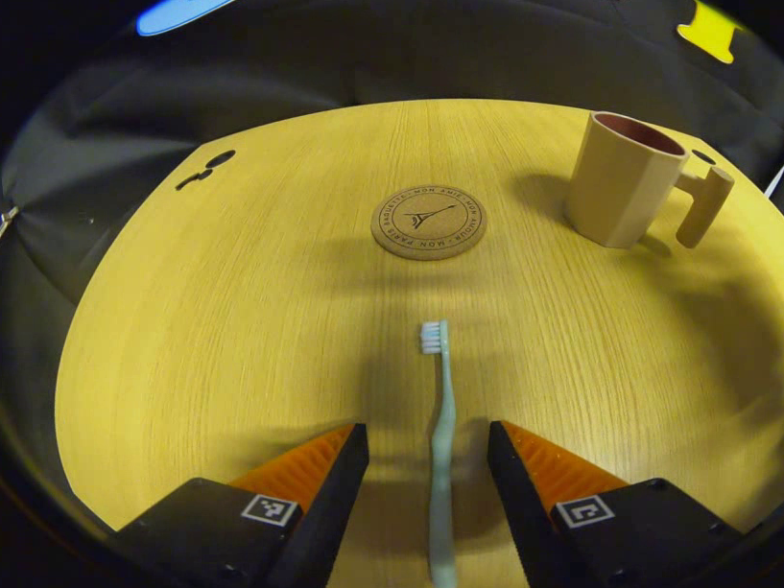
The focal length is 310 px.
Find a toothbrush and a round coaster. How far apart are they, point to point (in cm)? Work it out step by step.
Toothbrush: at (434, 333), depth ≈ 17.2 cm
Round coaster: at (429, 220), depth ≈ 23.5 cm
Difference in the image plane ≈ 9.3 cm
Depth difference = 23.5 - 17.2 = 6.3 cm
Total distance = √(difference in the image plane² + depth difference²) = √(9.3² + 6.3²) = 11.2 cm
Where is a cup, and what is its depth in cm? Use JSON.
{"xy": [629, 157], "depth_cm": 13.8}
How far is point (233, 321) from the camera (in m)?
0.183
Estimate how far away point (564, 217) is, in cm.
23.6
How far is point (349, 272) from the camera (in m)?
0.206
